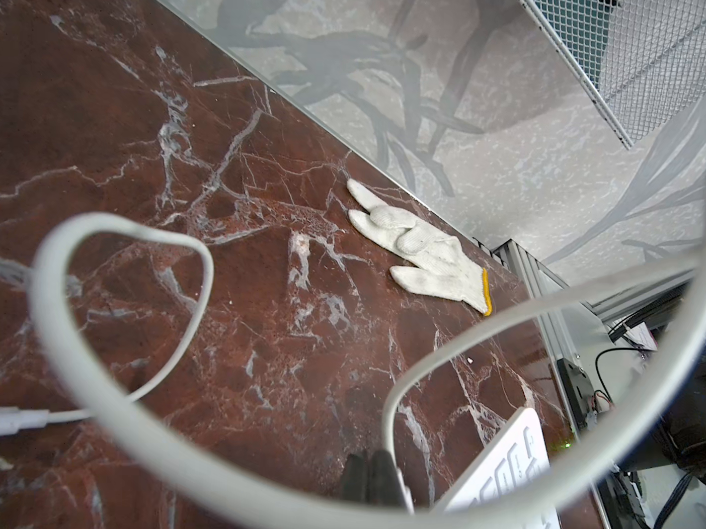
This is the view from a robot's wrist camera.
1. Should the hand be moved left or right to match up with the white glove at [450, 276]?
Right
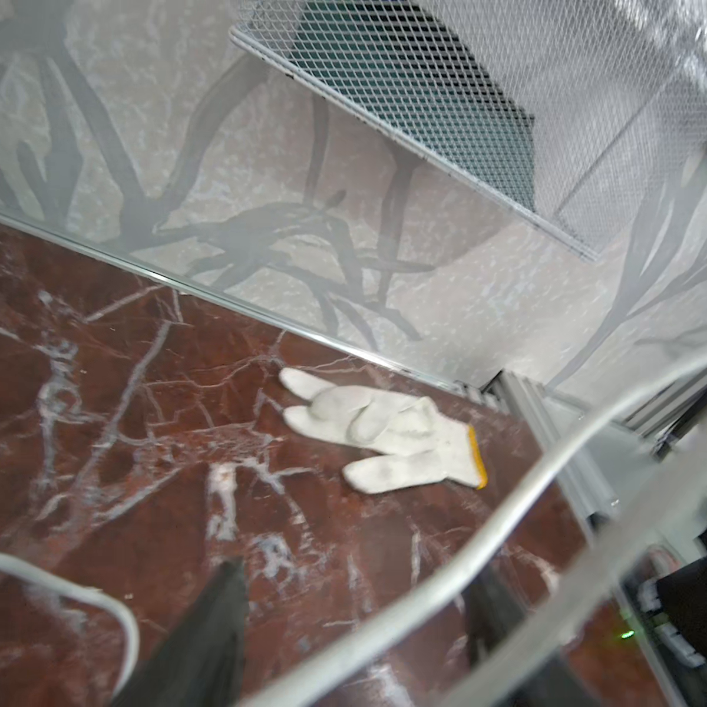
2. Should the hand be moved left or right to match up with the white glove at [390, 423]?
Right
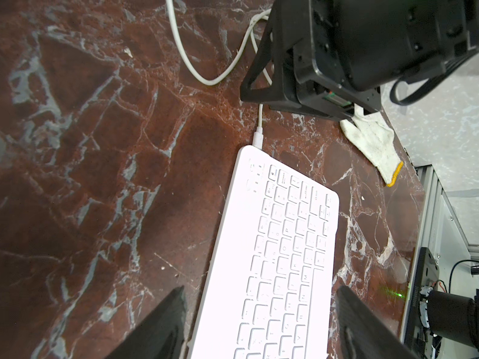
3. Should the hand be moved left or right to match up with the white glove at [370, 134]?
Right
